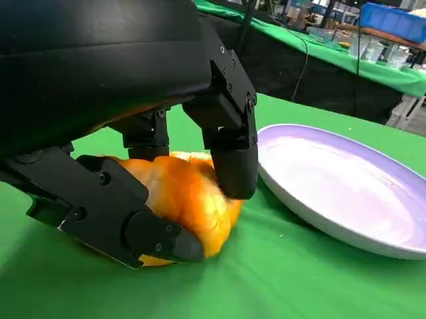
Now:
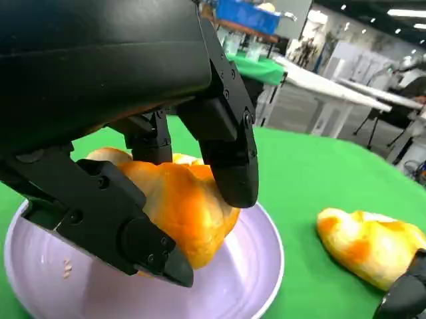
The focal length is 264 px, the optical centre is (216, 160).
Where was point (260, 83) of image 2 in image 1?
[400, 93]
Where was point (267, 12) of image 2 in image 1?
[420, 18]
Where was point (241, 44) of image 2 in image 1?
[383, 53]
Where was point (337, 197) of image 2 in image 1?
out of view
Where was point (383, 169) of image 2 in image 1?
out of view
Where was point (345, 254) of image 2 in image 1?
out of view
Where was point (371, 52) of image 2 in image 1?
out of view
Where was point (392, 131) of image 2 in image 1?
out of view
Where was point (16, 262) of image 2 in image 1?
[262, 168]
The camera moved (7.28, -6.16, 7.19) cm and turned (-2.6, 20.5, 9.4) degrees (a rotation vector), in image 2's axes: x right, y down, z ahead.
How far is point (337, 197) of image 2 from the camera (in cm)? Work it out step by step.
Match in image 1: out of view, so can't triangulate
Estimated depth ≈ 37.0 cm
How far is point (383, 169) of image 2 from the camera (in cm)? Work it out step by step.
Match in image 1: out of view, so can't triangulate
Estimated depth ≈ 53.2 cm
